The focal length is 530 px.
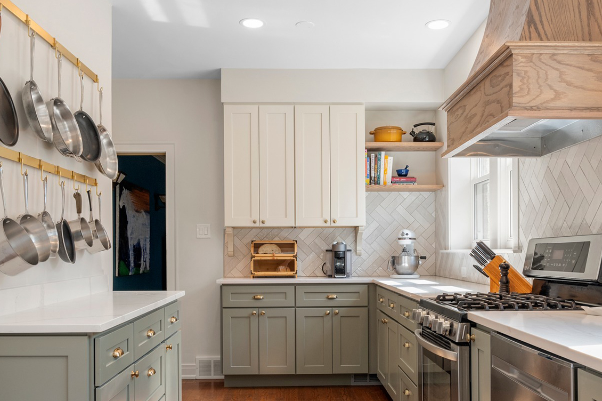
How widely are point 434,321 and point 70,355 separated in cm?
143

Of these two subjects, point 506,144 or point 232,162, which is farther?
point 232,162

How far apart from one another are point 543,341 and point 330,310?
2943mm

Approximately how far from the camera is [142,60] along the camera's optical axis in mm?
4408

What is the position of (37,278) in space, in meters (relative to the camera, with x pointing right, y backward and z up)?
(-1.16, -2.33, -0.35)

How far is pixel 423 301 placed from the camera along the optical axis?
250 cm

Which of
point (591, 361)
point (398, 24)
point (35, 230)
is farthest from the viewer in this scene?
point (398, 24)

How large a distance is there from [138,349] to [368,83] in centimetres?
318

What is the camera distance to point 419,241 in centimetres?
486

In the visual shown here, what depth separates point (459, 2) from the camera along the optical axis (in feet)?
11.4

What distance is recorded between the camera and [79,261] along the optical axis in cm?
281

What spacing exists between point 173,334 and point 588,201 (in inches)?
88.1

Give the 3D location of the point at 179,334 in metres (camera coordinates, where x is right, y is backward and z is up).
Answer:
(-0.72, -3.11, -0.80)

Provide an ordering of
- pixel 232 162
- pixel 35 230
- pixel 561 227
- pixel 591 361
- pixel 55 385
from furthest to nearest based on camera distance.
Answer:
1. pixel 232 162
2. pixel 561 227
3. pixel 35 230
4. pixel 55 385
5. pixel 591 361

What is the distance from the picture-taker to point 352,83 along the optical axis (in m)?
4.66

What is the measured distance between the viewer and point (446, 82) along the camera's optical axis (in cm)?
463

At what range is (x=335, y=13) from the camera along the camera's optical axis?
361 centimetres

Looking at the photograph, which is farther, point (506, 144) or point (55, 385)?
point (506, 144)

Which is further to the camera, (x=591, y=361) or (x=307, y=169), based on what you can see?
(x=307, y=169)

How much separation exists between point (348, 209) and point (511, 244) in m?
1.44

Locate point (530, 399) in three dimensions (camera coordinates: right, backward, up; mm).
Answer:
(661, -1477, -573)

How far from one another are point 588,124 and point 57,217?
8.01 ft

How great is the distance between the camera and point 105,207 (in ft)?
10.5
